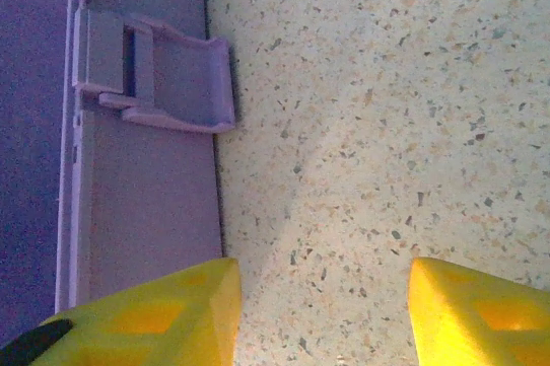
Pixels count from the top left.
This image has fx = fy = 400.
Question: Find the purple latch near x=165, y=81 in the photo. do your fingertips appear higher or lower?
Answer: lower

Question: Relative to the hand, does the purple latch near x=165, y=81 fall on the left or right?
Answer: left

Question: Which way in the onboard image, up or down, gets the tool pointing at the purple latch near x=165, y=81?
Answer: up

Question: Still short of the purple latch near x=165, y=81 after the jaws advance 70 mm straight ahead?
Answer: yes

